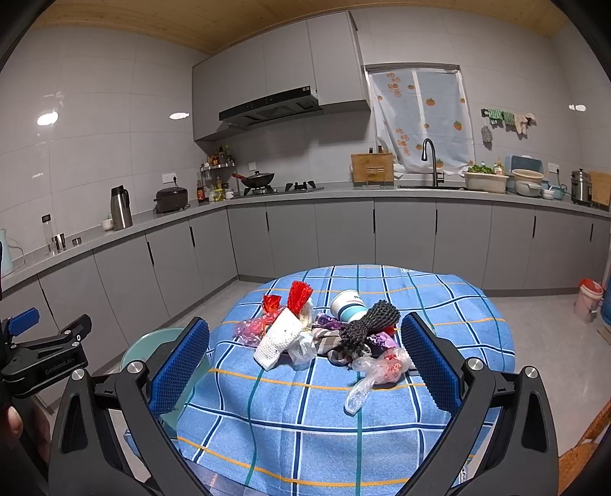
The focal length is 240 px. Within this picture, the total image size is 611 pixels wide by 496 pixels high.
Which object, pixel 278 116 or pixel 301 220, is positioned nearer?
pixel 301 220

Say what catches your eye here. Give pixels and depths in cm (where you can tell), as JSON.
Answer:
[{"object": "white foam net", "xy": [277, 340]}, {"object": "white cup", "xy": [349, 305], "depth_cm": 45.0}, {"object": "black net", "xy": [369, 324]}, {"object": "clear bag", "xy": [376, 372]}, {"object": "red mesh", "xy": [300, 293]}, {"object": "curtain", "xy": [424, 115], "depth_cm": 166.5}]

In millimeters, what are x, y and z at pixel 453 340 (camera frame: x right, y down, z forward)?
(278, 167, 348)

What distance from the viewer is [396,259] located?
1558mm

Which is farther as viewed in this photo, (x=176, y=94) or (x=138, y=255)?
(x=176, y=94)

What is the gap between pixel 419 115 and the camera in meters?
1.686

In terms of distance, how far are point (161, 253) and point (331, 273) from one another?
1.231m

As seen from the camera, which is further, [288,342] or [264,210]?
[264,210]

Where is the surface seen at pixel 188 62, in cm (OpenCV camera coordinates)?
(-129.1, -212.4, 178.3)

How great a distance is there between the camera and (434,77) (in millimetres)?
1487

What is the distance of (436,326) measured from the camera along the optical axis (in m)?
0.402

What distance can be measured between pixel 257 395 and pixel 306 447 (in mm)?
111

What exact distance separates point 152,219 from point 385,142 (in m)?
1.917

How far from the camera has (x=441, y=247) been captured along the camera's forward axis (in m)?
1.405

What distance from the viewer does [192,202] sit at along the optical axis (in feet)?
7.268

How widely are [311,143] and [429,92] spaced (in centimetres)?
126.5

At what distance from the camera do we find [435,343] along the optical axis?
0.261ft

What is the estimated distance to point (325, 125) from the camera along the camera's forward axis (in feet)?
6.452
